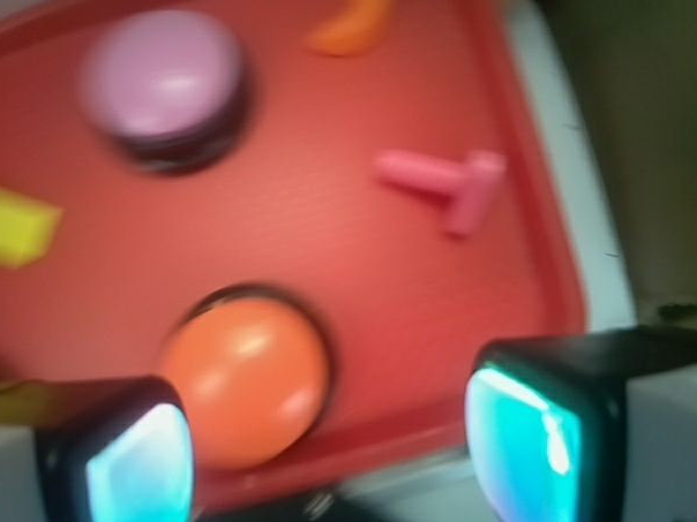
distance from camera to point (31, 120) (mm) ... 218
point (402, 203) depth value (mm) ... 229
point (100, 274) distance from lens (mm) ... 210
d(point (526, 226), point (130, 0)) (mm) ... 290
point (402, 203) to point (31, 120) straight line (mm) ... 239
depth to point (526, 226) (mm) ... 230
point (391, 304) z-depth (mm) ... 220
